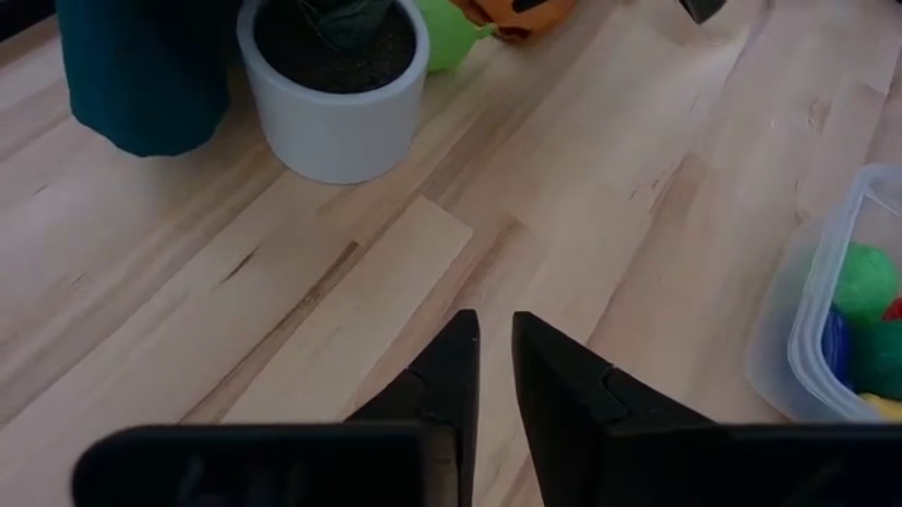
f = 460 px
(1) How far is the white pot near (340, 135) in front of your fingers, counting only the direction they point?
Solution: 14.4 centimetres
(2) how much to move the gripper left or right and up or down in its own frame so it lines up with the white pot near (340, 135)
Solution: Left by 6.9 centimetres, up by 3.5 centimetres
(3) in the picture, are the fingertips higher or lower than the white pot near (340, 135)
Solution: Lower
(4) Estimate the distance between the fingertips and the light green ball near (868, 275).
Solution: 28.6 centimetres
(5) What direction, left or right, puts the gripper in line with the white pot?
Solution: Left
